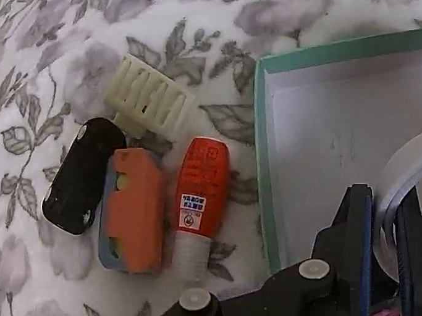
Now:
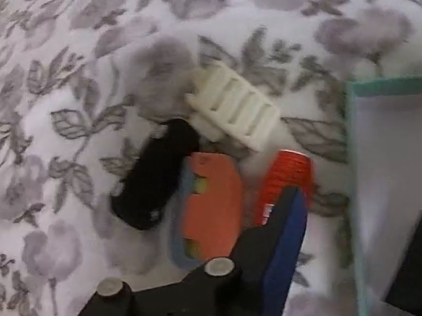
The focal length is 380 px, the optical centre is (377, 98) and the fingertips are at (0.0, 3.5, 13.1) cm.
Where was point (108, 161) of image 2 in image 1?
[49, 170]
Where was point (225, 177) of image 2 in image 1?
[142, 171]
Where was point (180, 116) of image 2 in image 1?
[105, 116]
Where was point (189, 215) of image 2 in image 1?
[112, 213]
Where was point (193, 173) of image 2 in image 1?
[115, 170]
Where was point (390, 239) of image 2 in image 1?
[313, 222]
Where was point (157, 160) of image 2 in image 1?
[84, 163]
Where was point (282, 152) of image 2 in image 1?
[195, 139]
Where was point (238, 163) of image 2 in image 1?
[159, 157]
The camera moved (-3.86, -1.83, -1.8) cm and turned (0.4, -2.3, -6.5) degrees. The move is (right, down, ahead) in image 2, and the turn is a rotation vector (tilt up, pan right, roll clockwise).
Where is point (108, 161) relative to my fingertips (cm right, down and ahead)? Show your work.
Same point in image 1: (49, 170)
Lens distortion: too large to triangulate
Depth ≈ 21.8 cm
Right of the camera ≈ -19.1 cm
Down from the camera ≈ 4.5 cm
Offset = (right, down, depth) − fingertips = (-19.1, 4.5, 21.8) − (0.0, 3.5, 13.1) = (-19.1, 1.0, 8.7) cm
Would closing now pinch that exact spot? no
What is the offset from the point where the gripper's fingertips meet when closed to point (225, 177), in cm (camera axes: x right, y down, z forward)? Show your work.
Same point in image 1: (142, 171)
Lens distortion: too large to triangulate
Depth ≈ 19.8 cm
Right of the camera ≈ -8.5 cm
Down from the camera ≈ 4.4 cm
Offset = (right, down, depth) − fingertips = (-8.5, 4.4, 19.8) − (0.0, 3.5, 13.1) = (-8.5, 0.9, 6.7) cm
Would closing now pinch that exact spot? no
